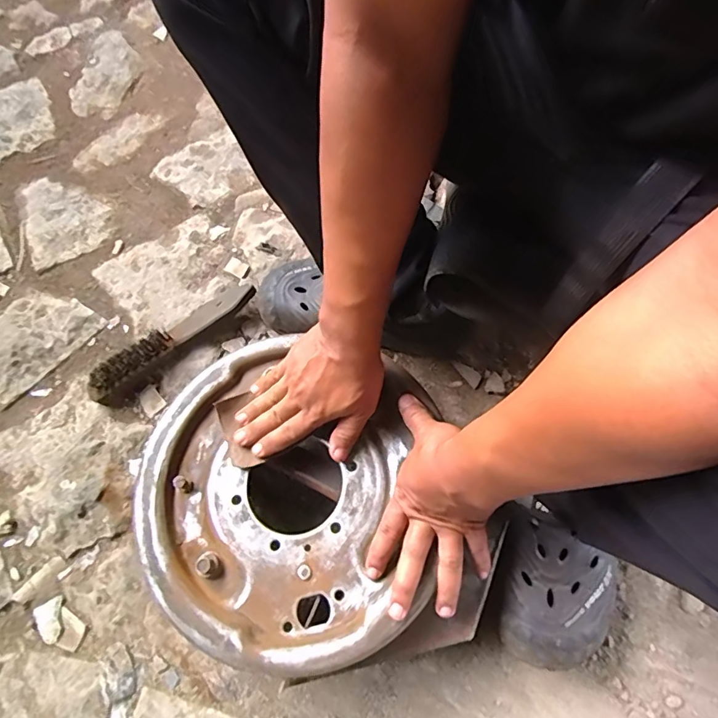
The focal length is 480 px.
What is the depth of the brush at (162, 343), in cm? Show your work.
Edge pixels: (95, 402), (245, 283)
True size across the view ≈ 24.1 cm
Size in the image = √((245 − 95)² + (402 − 283)²) = 191 px
Distance from the camera = focal length × true size / size in the image = 480 × 24.1 / 191 = 60.6 cm
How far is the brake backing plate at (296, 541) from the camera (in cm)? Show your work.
Edge pixels: (285, 336), (285, 679)
True size across the view ≈ 31.8 cm
Size in the image = 679 − 336 = 343 px
Distance from the camera = focal length × true size / size in the image = 480 × 31.8 / 343 = 44.5 cm
